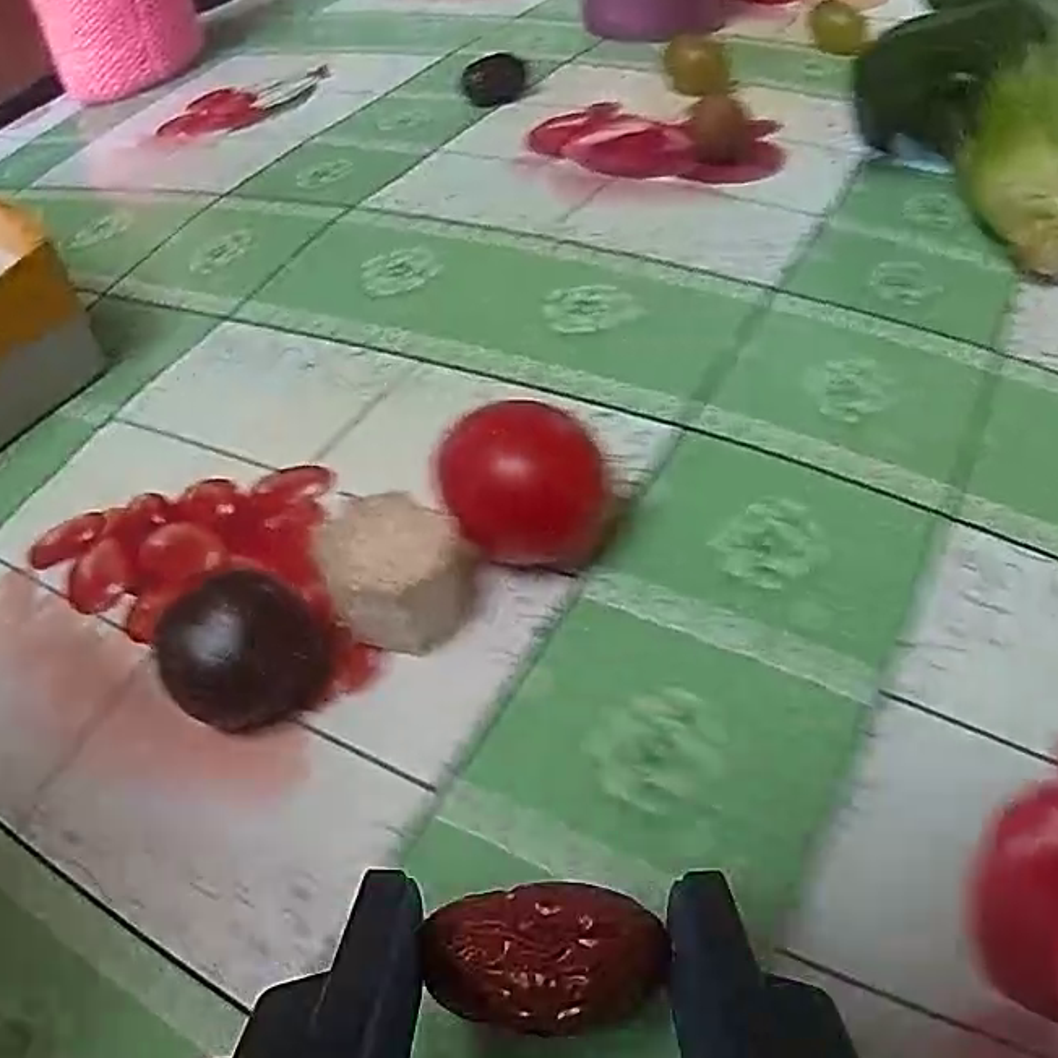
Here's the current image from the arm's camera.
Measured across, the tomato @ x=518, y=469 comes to 3.0 centimeters.
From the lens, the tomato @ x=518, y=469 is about 16.8 centimeters away.
